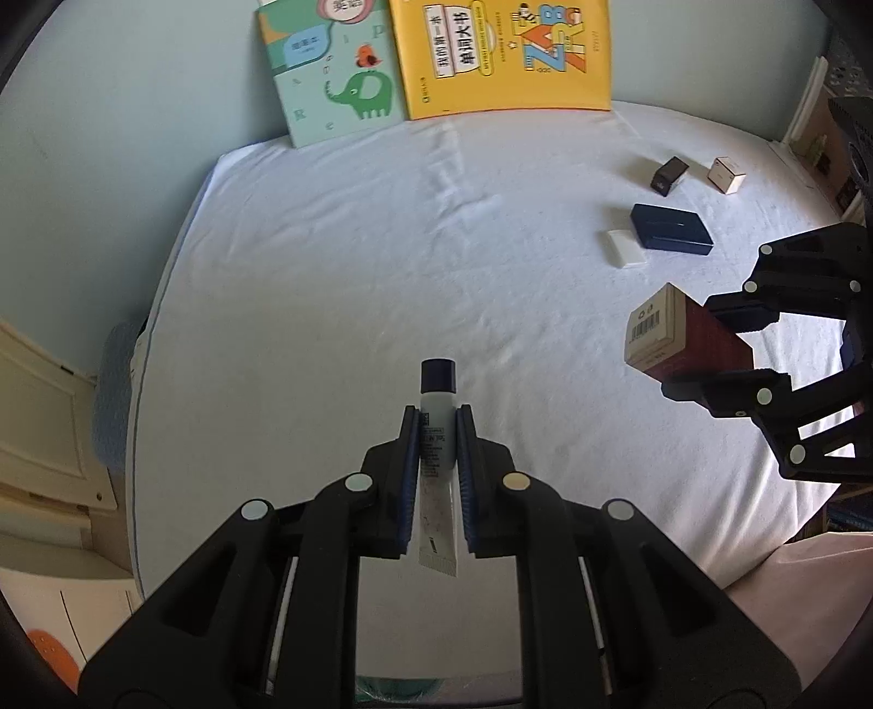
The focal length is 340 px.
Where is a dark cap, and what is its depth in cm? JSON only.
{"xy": [438, 376], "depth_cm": 11.5}
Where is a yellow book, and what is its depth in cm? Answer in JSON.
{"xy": [502, 55], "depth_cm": 32.4}
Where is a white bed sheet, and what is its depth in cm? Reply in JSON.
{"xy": [382, 262], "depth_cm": 29.2}
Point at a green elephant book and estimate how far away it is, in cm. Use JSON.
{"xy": [339, 71], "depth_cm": 32.4}
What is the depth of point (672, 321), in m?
0.099
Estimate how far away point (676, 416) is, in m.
0.210
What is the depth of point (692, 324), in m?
0.099
